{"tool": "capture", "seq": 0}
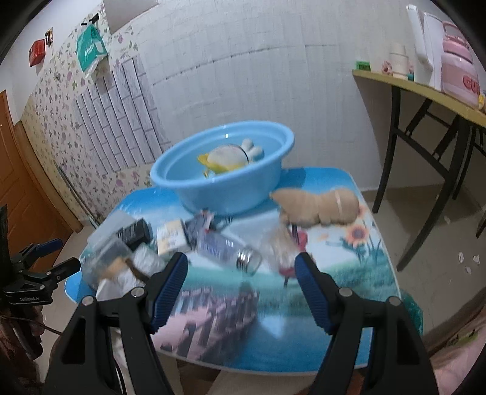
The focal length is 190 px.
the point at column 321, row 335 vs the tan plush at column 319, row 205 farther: tan plush at column 319, row 205
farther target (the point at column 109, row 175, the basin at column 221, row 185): point at column 109, row 175
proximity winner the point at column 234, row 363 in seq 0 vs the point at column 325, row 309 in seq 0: point at column 325, row 309 in seq 0
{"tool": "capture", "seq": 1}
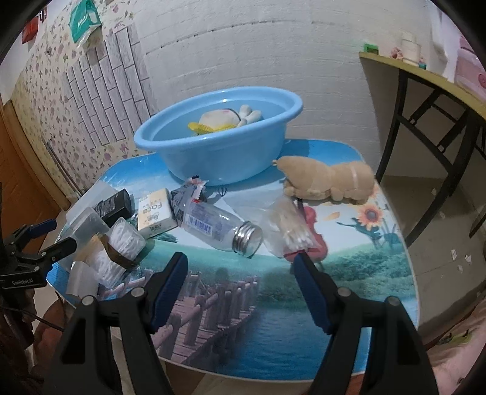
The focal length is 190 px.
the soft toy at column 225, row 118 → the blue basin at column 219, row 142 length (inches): 5
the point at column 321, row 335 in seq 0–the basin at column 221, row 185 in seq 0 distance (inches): 8
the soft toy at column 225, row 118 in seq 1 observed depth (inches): 11
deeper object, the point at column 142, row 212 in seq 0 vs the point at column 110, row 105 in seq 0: point at column 110, row 105 in seq 0
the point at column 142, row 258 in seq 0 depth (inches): 9
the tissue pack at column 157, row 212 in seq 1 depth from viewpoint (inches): 8
